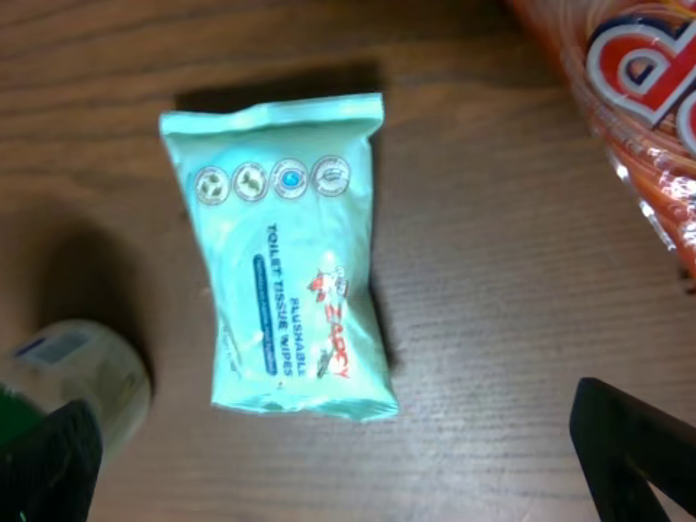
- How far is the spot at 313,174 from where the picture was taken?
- Roughly 16.3 cm
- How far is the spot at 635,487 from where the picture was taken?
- Roughly 7.4 cm
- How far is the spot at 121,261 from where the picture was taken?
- Roughly 21.1 cm
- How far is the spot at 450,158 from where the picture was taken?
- Roughly 18.1 cm
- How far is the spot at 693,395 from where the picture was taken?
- Roughly 19.5 cm
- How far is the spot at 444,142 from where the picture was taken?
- Roughly 17.9 cm
